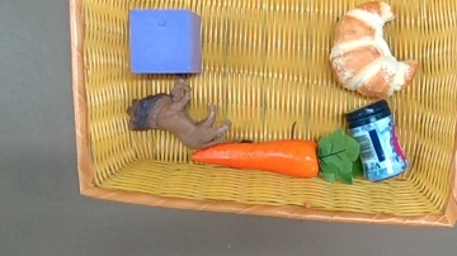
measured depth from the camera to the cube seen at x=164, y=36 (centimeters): 48.6
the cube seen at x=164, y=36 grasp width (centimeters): 6.8
